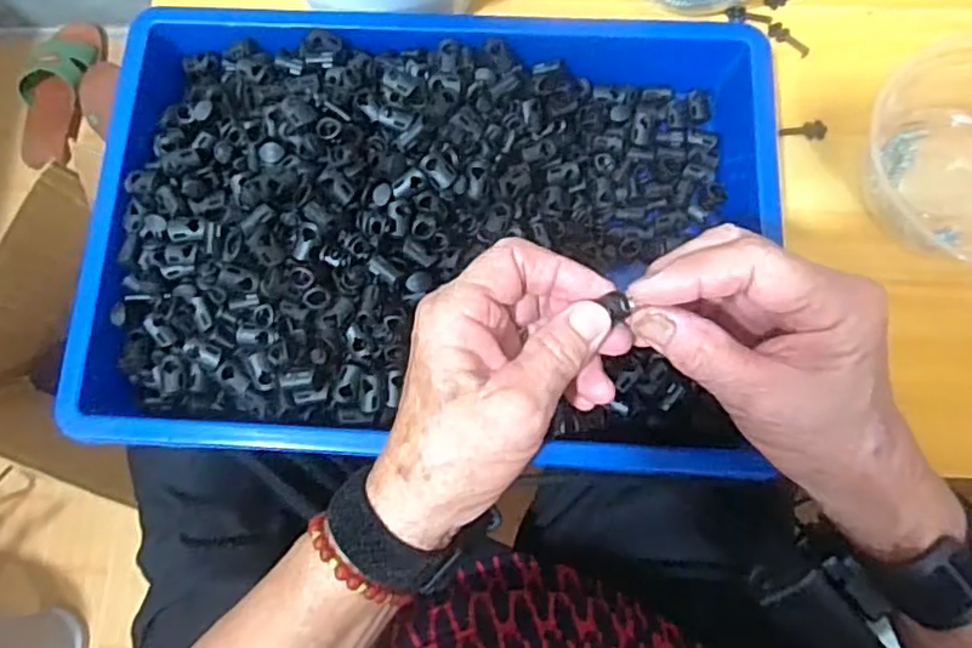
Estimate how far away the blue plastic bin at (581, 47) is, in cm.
38.8
